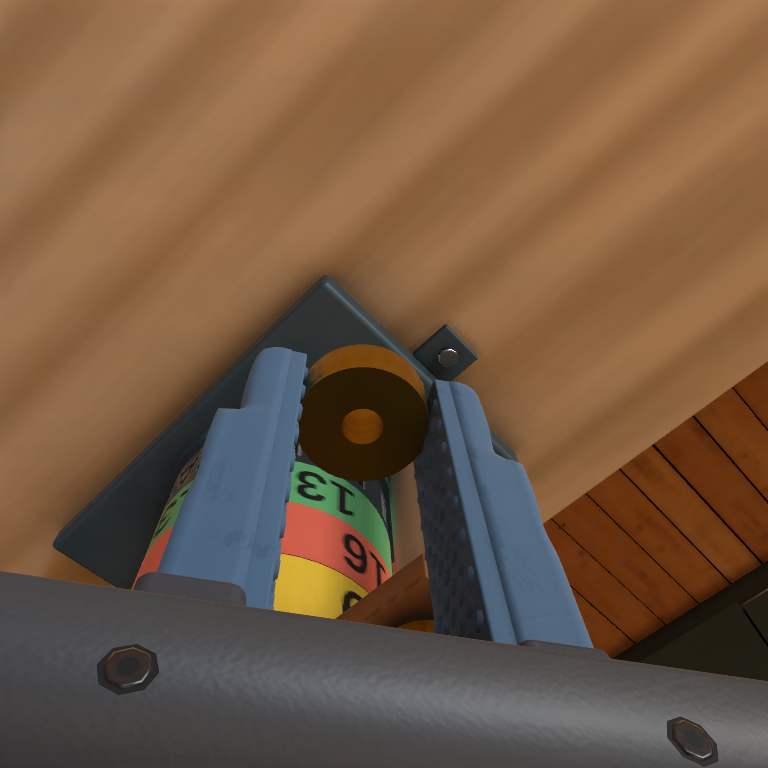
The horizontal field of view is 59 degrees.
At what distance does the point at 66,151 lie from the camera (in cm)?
28.2

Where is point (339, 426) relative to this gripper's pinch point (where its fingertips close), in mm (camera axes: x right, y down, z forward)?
(-4, 5, -10)

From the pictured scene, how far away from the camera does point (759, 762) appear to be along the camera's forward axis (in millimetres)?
62

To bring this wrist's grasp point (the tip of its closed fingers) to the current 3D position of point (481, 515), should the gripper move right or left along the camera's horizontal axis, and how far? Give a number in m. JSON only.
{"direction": "right", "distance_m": 0.021}

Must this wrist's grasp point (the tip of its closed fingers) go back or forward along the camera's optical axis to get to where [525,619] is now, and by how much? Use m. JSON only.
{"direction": "back", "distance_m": 0.064}

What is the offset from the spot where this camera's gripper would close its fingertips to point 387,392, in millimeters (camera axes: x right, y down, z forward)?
(6, -3, -13)

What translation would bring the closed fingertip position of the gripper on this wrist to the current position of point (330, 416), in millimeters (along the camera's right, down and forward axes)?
(-6, 2, -11)

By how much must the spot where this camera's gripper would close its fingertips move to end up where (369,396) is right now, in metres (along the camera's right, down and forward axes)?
(0.002, -0.002, -0.013)

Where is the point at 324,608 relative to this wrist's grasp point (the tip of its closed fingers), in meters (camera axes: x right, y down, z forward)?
(-0.015, 0.071, 0.075)

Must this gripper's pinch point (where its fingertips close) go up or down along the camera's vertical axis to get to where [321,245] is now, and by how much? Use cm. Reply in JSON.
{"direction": "up", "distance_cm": 6.7}

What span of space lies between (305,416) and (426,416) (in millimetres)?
25

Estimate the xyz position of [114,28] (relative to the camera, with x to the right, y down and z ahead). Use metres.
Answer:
(-0.105, -0.138, 0.263)

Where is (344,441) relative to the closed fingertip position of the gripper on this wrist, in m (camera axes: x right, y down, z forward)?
(-0.003, 0.008, -0.008)

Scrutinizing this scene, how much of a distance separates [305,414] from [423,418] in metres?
0.025

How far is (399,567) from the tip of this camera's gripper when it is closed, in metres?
0.094

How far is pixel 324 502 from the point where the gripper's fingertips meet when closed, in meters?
0.134

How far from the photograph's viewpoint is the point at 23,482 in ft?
1.166

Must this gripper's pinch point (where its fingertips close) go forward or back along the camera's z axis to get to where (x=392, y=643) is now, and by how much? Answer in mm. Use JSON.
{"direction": "back", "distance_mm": 89}

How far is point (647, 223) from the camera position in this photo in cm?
30.6

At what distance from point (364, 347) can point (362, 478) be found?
29 millimetres
